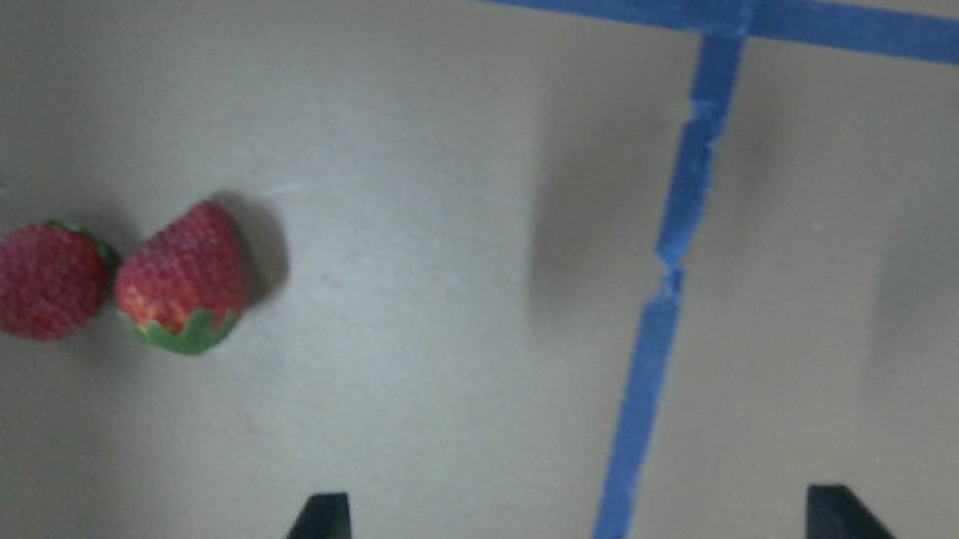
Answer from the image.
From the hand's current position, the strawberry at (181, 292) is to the left.
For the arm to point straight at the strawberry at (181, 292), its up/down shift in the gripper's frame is 42mm up.
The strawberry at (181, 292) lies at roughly 183mm from the camera.
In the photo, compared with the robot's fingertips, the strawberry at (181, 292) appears higher.
